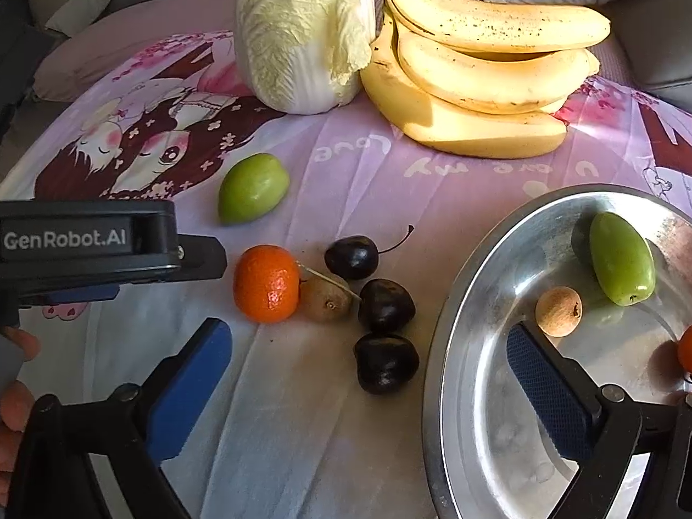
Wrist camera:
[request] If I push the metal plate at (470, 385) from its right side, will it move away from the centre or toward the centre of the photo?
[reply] toward the centre
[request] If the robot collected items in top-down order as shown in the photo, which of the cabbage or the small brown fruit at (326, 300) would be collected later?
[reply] the small brown fruit
